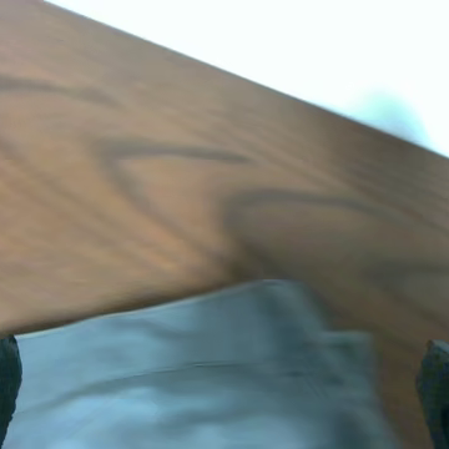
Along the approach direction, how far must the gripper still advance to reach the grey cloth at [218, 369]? Roughly 7.1 cm.
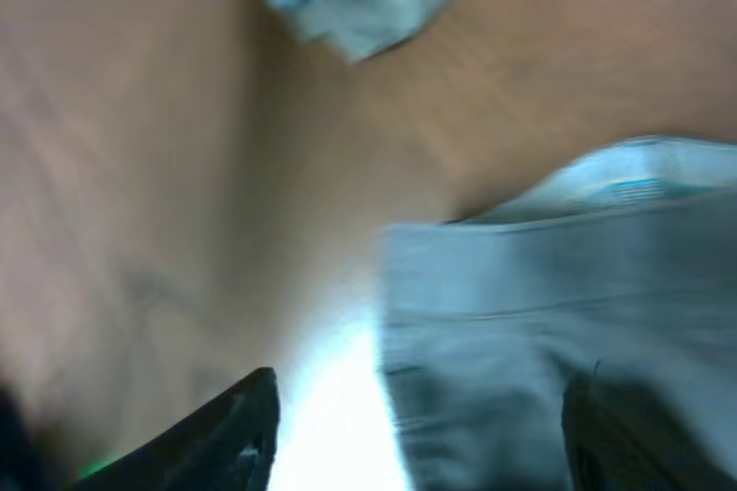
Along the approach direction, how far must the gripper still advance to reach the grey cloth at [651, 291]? Roughly 8.4 cm.
